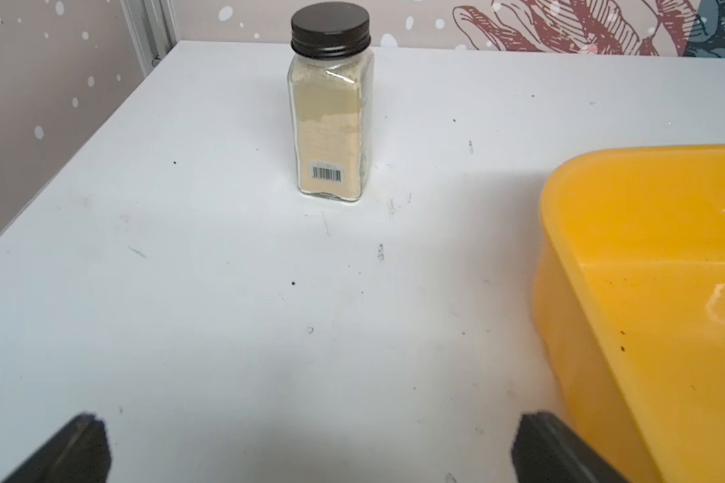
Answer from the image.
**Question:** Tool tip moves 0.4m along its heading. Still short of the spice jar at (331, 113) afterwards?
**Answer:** no

